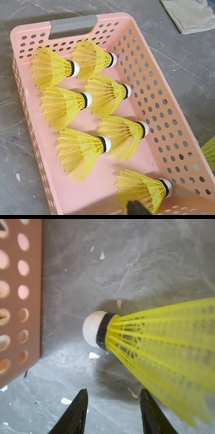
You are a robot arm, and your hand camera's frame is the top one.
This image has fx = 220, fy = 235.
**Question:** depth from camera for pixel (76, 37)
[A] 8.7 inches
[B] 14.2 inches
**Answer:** [B]

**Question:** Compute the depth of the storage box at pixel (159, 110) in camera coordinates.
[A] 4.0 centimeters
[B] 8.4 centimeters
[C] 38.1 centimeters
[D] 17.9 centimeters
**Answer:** [C]

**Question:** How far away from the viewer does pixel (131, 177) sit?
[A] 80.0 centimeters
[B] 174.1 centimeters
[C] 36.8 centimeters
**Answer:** [C]

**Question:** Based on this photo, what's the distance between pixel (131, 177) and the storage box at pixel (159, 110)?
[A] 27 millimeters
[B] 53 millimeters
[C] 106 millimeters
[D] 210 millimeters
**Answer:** [C]

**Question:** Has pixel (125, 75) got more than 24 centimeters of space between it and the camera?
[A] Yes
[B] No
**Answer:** [A]

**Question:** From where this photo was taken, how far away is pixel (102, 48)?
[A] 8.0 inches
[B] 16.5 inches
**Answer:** [B]

